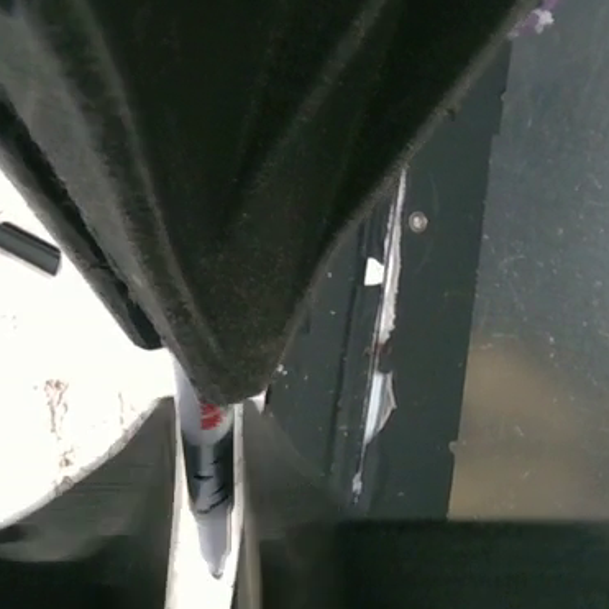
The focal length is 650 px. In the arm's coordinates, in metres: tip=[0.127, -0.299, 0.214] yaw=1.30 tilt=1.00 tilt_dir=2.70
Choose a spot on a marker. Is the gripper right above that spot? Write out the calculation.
Marker: pixel (206, 424)
Where the gripper would land: (128, 407)
Error right in the picture: about -0.008 m (measured in the arm's xy plane; from this camera angle, the point appears right of the landing spot)
Error up in the picture: about -0.001 m
Picture right, in the arm's axes = (cos(yaw), sin(yaw)) = (cos(1.30), sin(1.30)) = (0.267, 0.964)
Picture up, in the arm's axes = (-sin(yaw), cos(yaw)) = (-0.964, 0.267)
Move = error right * picture right + error up * picture up = -0.008 * (0.267, 0.964) + (-0.001) * (-0.964, 0.267) = (-0.001, -0.008) m
Target = tip + move = (0.127, -0.299) + (-0.001, -0.008) = (0.126, -0.307) m
Distance to move = sqrt((-0.001)^2 + (-0.008)^2) = 0.008 m
Lined up (within 0.02 m)? 0.008 < 0.02, so yes
